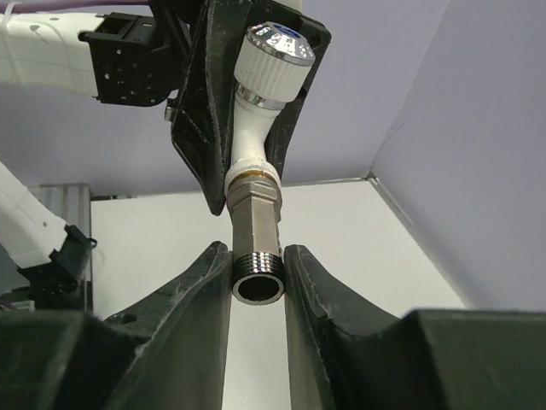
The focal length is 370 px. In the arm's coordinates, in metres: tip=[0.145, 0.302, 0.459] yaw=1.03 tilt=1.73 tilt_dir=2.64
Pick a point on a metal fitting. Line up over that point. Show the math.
Metal fitting: at (253, 191)
Where the gripper would land: (259, 248)
Offset right in the image ≈ -0.005 m
Offset up in the image ≈ 0.024 m
Image right, in the arm's axes = (cos(yaw), sin(yaw)) = (cos(1.03), sin(1.03)) = (0.515, 0.857)
Image up, in the arm's axes = (-sin(yaw), cos(yaw)) = (-0.857, 0.515)
Move = offset right × image right + offset up × image up = -0.005 × (0.515, 0.857) + 0.024 × (-0.857, 0.515) = (-0.023, 0.008) m
New position = tip + move = (0.145, 0.302) + (-0.023, 0.008) = (0.122, 0.310) m
Distance to move = √((-0.023)² + 0.008²) = 0.024 m
Lined up already (within 0.02 m)? 0.024 ≥ 0.02, so no
